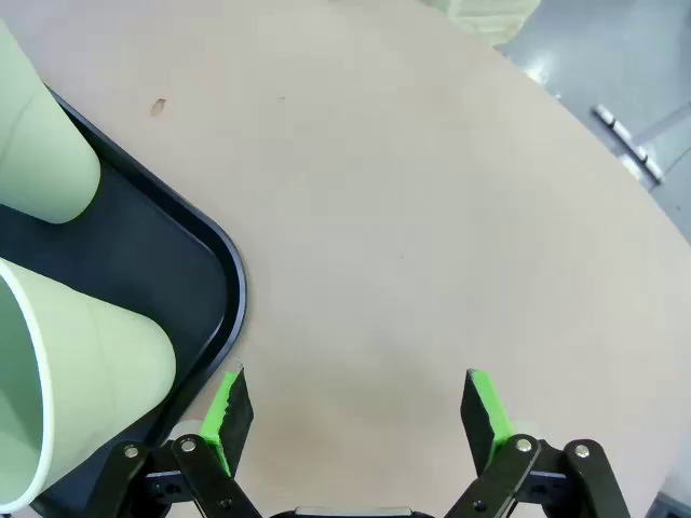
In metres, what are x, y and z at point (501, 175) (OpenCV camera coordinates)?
(0.119, -0.073, 0.277)

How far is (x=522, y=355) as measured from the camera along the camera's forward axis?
257 millimetres

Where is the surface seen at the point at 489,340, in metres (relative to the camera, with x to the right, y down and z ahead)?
(0.099, 0.049, 0.256)

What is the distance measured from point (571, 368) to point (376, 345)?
0.520ft

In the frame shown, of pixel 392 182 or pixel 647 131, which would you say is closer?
pixel 392 182

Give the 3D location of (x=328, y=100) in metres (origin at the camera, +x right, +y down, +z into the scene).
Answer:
(-0.014, -0.125, 0.269)

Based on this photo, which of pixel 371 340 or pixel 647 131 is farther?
pixel 647 131

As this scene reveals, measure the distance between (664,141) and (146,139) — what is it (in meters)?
2.127

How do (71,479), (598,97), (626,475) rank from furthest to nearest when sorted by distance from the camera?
(598,97) > (626,475) > (71,479)

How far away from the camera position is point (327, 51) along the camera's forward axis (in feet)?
0.908

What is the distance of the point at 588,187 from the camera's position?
289mm

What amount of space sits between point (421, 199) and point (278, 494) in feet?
0.732

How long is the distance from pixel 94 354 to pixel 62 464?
45mm

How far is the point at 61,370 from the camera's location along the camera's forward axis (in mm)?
93

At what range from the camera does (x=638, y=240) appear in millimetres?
289

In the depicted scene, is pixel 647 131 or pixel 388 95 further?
pixel 647 131

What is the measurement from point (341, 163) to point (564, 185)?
0.610 ft

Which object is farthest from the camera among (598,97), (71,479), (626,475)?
(598,97)

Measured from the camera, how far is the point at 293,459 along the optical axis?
0.228 metres

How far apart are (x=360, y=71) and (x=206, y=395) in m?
0.259

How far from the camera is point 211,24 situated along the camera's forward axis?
0.270 metres

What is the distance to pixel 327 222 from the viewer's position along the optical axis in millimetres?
255

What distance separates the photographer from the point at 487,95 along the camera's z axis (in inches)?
11.38
